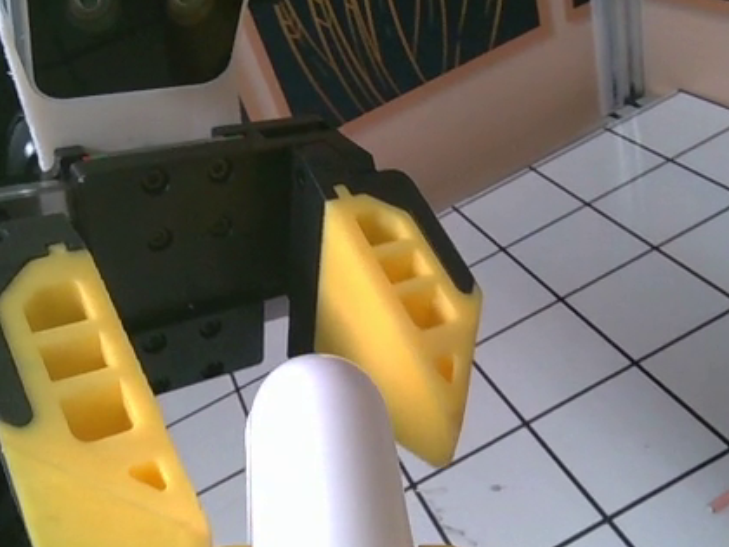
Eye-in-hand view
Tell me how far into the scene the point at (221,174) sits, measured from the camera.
about 16.7 centimeters
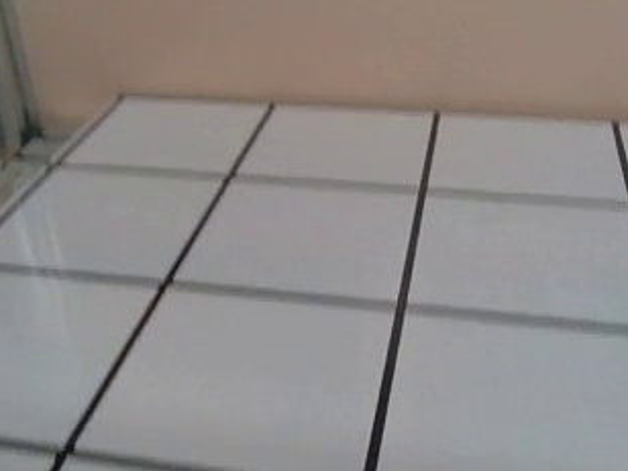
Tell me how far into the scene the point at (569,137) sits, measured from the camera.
about 45.7 centimeters
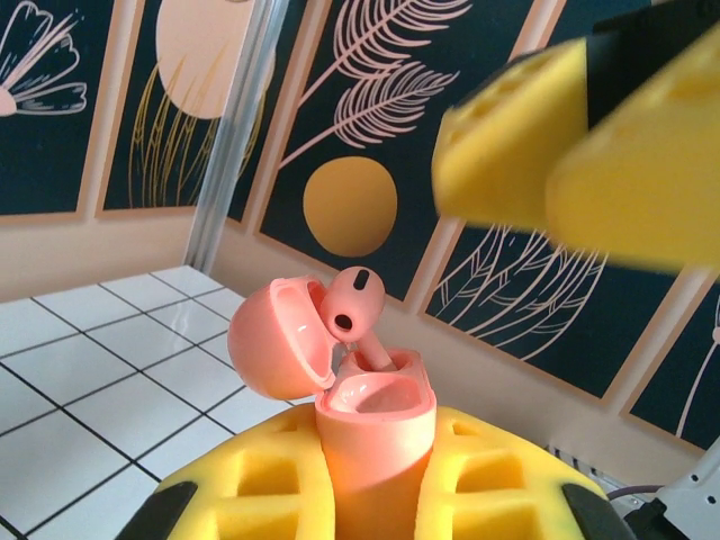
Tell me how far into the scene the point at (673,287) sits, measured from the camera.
about 63.7 centimeters
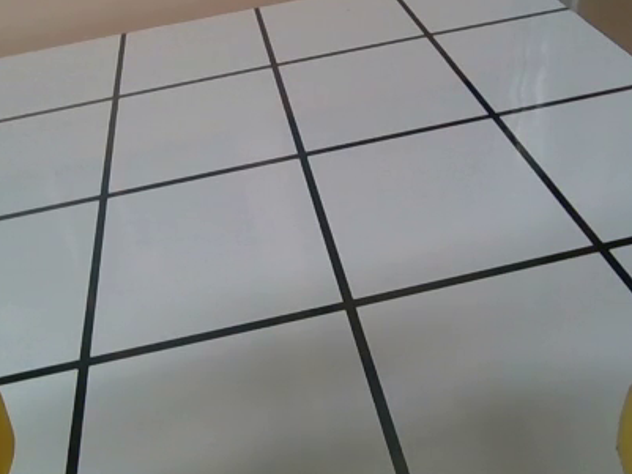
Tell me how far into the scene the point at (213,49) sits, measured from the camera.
about 40.7 centimeters
